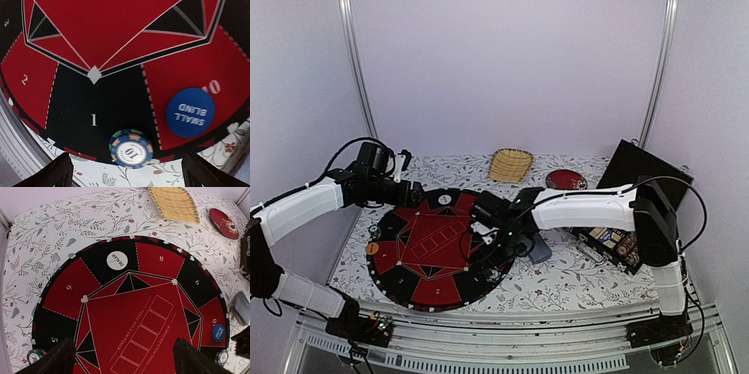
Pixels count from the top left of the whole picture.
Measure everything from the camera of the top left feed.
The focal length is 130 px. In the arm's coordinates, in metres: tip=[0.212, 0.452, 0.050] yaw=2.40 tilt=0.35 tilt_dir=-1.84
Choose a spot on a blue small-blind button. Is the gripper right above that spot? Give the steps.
Blue small-blind button: pixel (190, 112)
Where the gripper would land: (130, 147)
Offset right in the picture ≈ 0.054 m
Offset up in the picture ≈ 0.030 m
Picture right, in the arm's axes = (cos(yaw), sin(yaw)) = (cos(2.40), sin(2.40)) = (-0.737, 0.675)
Picture up, in the arm's axes = (-sin(yaw), cos(yaw)) = (-0.675, -0.737)
Move = offset right × picture right + offset up × picture up = 0.054 × (-0.737, 0.675) + 0.030 × (-0.675, -0.737) = (-0.060, 0.014) m
New position = tip + move = (0.212, 0.452) + (-0.060, 0.014) = (0.152, 0.466) m
Distance to move = √((-0.060)² + 0.014²) = 0.062 m
Lined up (within 0.02 m)? 0.062 ≥ 0.02, so no
